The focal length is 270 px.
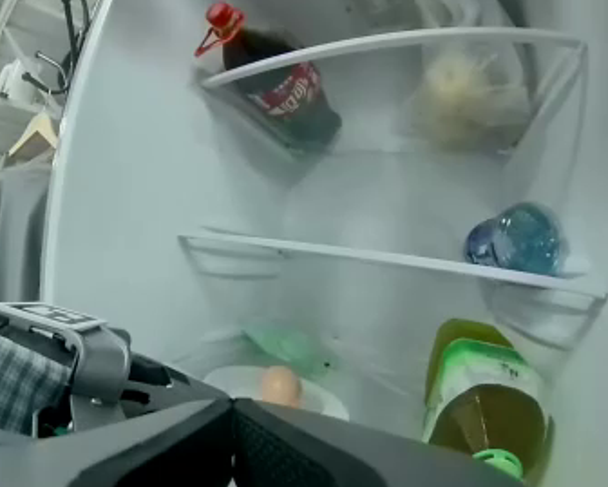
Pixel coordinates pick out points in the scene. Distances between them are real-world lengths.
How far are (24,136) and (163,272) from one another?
1.883 feet

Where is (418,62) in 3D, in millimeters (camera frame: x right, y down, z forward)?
(224, -332, 471)

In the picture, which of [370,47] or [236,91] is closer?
[370,47]

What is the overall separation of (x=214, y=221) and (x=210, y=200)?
0.031 meters

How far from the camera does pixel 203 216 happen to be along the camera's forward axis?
0.345 metres

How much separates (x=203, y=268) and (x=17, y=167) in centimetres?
56.7

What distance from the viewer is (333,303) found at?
19.92 inches

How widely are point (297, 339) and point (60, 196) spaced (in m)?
0.354

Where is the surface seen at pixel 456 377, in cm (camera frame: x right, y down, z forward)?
(11.9, 9.6, 18.9)

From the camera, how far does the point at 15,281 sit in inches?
14.18

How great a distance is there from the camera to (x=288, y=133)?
0.472 m

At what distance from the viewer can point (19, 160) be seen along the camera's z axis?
432mm

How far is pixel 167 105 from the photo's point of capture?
27.4 centimetres

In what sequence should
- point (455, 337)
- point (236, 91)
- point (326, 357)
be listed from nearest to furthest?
1. point (455, 337)
2. point (236, 91)
3. point (326, 357)

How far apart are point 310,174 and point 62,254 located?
457 millimetres

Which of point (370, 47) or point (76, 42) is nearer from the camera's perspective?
point (370, 47)

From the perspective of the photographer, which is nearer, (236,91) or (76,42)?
(236,91)

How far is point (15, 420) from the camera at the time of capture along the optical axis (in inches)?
2.48

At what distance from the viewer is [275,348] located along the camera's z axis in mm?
401

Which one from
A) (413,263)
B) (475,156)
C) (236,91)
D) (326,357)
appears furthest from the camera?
(475,156)

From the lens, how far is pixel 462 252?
1.430 feet

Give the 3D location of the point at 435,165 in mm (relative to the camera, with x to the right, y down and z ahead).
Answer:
(226, -133, 467)

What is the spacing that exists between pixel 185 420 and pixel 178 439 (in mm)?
11
